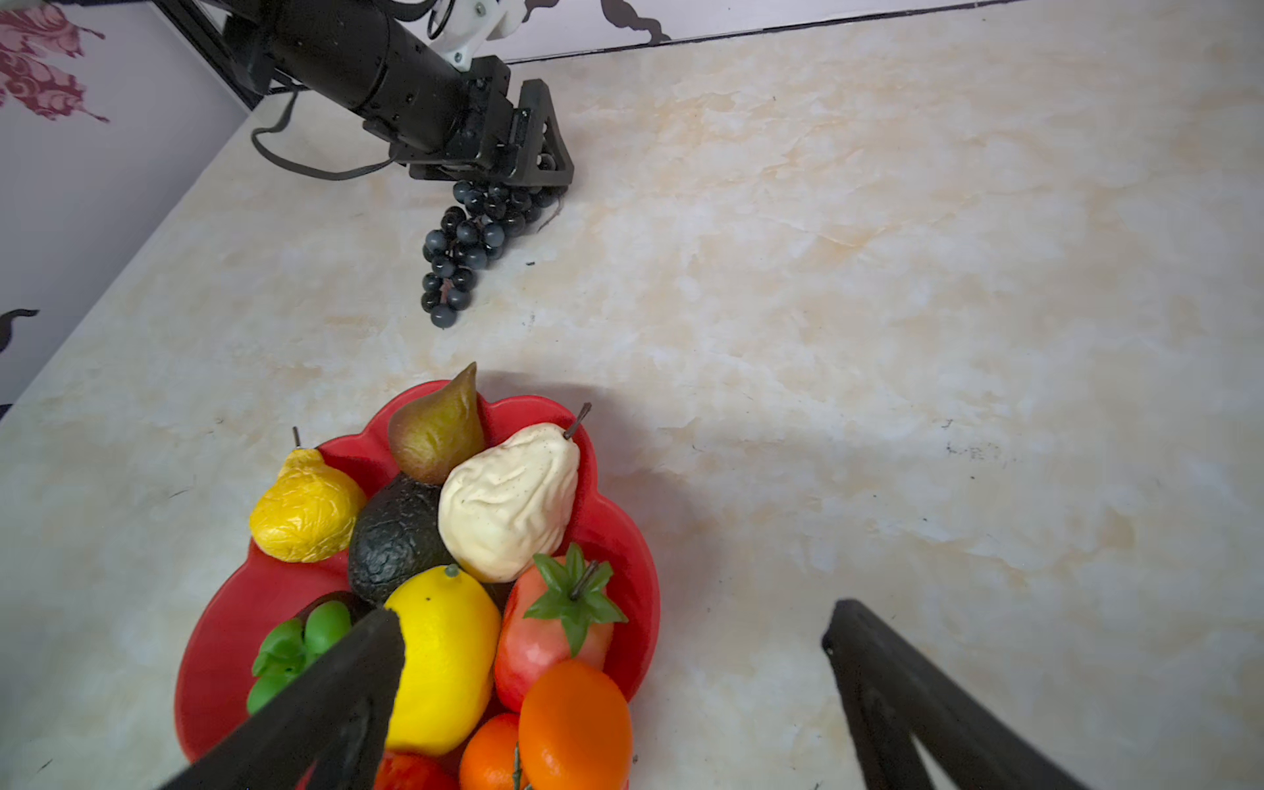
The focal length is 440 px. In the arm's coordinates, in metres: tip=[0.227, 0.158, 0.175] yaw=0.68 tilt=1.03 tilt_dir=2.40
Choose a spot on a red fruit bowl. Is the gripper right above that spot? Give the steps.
Red fruit bowl: pixel (270, 588)
Spot straight below the gripper: (692, 656)
Offset right in the image ≈ -0.242 m
Offset up in the image ≈ 0.031 m
Image right, in the arm's axes = (cos(yaw), sin(yaw)) = (cos(0.68), sin(0.68)) = (0.778, 0.629)
Image up, in the arm's axes = (-sin(yaw), cos(yaw)) = (-0.629, 0.778)
Move = offset right · image right + offset up · image up = -0.242 · (0.778, 0.629) + 0.031 · (-0.629, 0.778) = (-0.208, -0.128) m
Target = tip + move = (0.227, 0.158) + (-0.208, -0.128) = (0.019, 0.030) m
Distance to move = √((-0.208)² + (-0.128)²) = 0.244 m
Lined up (within 0.02 m)? 0.244 ≥ 0.02, so no
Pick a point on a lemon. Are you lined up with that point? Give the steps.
Lemon: pixel (449, 615)
Spot straight below the gripper: (692, 656)
Offset right in the image ≈ -0.102 m
Offset up in the image ≈ 0.013 m
Image right, in the arm's axes = (cos(yaw), sin(yaw)) = (cos(0.68), sin(0.68)) = (0.778, 0.629)
Image up, in the arm's axes = (-sin(yaw), cos(yaw)) = (-0.629, 0.778)
Move = offset right · image right + offset up · image up = -0.102 · (0.778, 0.629) + 0.013 · (-0.629, 0.778) = (-0.088, -0.054) m
Target = tip + move = (0.227, 0.158) + (-0.088, -0.054) = (0.139, 0.104) m
Distance to move = √((-0.088)² + (-0.054)²) = 0.103 m
Lined up (within 0.02 m)? 0.103 ≥ 0.02, so no
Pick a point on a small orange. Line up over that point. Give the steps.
Small orange: pixel (577, 717)
Spot straight below the gripper: (692, 656)
Offset right in the image ≈ -0.036 m
Offset up in the image ≈ -0.020 m
Image right, in the arm's axes = (cos(yaw), sin(yaw)) = (cos(0.68), sin(0.68)) = (0.778, 0.629)
Image up, in the arm's axes = (-sin(yaw), cos(yaw)) = (-0.629, 0.778)
Move = offset right · image right + offset up · image up = -0.036 · (0.778, 0.629) + (-0.020) · (-0.629, 0.778) = (-0.015, -0.038) m
Target = tip + move = (0.227, 0.158) + (-0.015, -0.038) = (0.212, 0.120) m
Distance to move = √((-0.015)² + (-0.038)²) = 0.041 m
Lined up already (within 0.02 m)? 0.041 ≥ 0.02, so no
